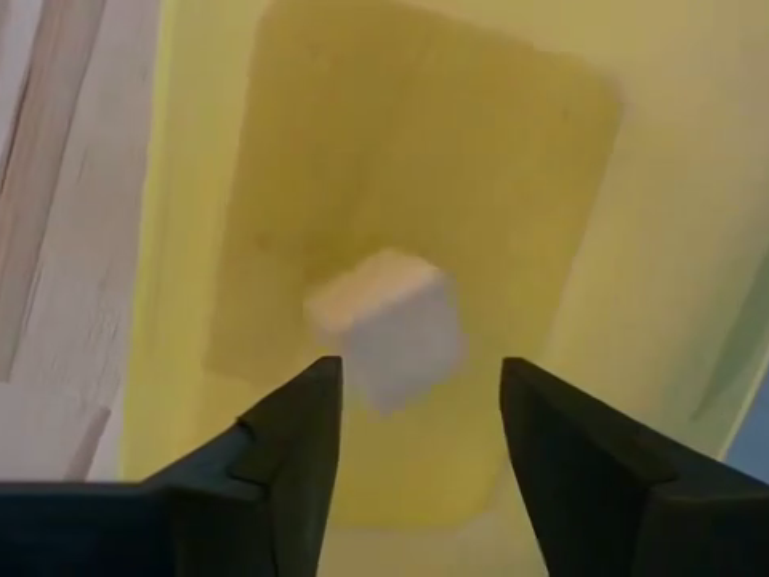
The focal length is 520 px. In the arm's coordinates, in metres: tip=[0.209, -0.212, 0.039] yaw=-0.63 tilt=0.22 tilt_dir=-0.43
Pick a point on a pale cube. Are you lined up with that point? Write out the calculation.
Pale cube: pixel (390, 327)
Where the gripper would land: (405, 344)
Error right in the picture ≈ -0.004 m
Error up in the picture ≈ 0.004 m
Picture right, in the arm's axes = (cos(yaw), sin(yaw)) = (cos(-0.63), sin(-0.63)) = (0.808, -0.589)
Picture up, in the arm's axes = (-sin(yaw), cos(yaw)) = (0.589, 0.808)
Move = error right × picture right + error up × picture up = -0.004 × (0.808, -0.589) + 0.004 × (0.589, 0.808) = (-0.001, 0.006) m
Target = tip + move = (0.209, -0.212) + (-0.001, 0.006) = (0.208, -0.206) m
Length of the move = √((-0.001)² + 0.006²) = 0.006 m
Lined up (within 0.02 m)? 0.006 < 0.02, so yes
